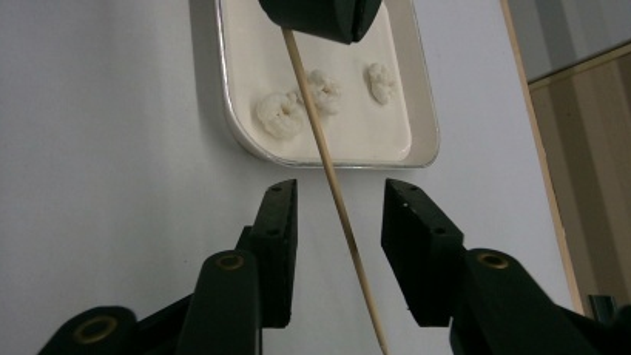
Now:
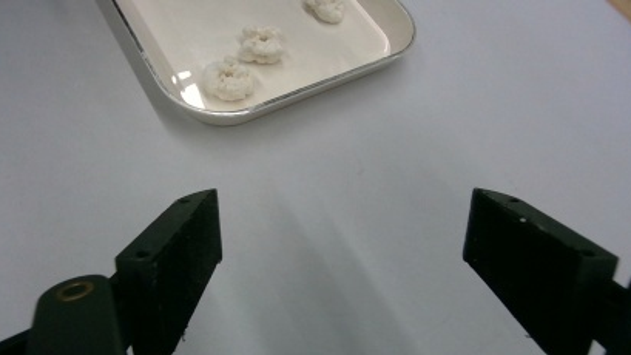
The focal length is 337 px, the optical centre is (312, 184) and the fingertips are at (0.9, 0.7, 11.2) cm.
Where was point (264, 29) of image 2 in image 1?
[330, 81]
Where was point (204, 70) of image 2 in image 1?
[266, 96]
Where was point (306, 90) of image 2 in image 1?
[344, 166]
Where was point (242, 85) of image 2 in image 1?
[293, 129]
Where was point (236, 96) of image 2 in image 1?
[282, 136]
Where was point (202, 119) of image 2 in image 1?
[242, 143]
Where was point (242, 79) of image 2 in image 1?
[295, 123]
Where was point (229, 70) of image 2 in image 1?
[288, 108]
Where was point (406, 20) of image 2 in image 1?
[434, 141]
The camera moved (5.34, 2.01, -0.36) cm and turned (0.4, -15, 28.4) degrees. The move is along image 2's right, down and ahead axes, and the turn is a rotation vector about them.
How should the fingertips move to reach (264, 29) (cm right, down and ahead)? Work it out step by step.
In image 1: (330, 81)
Lens distortion: small
Without the rotation = (330, 81) rotated by (-0.4, 15, -28.4) degrees = (364, 63)
Disparity in x = 364 − 264 = 100 px
Pixels from centre = 364 − 312 = 52 px
Depth = (focal length × move right − pixels from centre × move ahead) / disparity = (337 × 5.34 − 52 × (-0.36)) / 100 = (1799.58 − (-18.72)) / 100 = 1818.3 / 100 = 18.2 cm
Right of the camera = (x − centre x) × depth / focal length = (264 − 312) × 18.2 / 337 = -2.6 cm
Down from the camera = (y − centre y) × depth / focal length = (29 − 184) × 18.2 / 337 = -8.4 cm
From the fingertips = (right, down, depth) − fingertips = (-2.6, -8.4, 18.2) − (0.9, 0.7, 11.2) = (-3.5, -9.1, 7.0) cm
Between the fingers? no
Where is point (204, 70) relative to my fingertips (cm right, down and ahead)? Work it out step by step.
In image 1: (266, 96)
Lens distortion: small
Without the rotation = (266, 96) rotated by (-0.4, 15, -28.4) degrees = (316, 110)
Disparity in x = 316 − 204 = 112 px
Pixels from centre = 316 − 312 = 4 px
Depth = (focal length × move right − pixels from centre × move ahead) / disparity = (337 × 5.34 − 4 × (-0.36)) / 112 = (1799.58 − (-1.44)) / 112 = 1801.02 / 112 = 16.1 cm
Right of the camera = (x − centre x) × depth / focal length = (204 − 312) × 16.1 / 337 = -5.2 cm
Down from the camera = (y − centre y) × depth / focal length = (70 − 184) × 16.1 / 337 = -5.4 cm
From the fingertips = (right, down, depth) − fingertips = (-5.2, -5.4, 16.1) − (0.9, 0.7, 11.2) = (-6.1, -6.1, 4.9) cm
Between the fingers? no
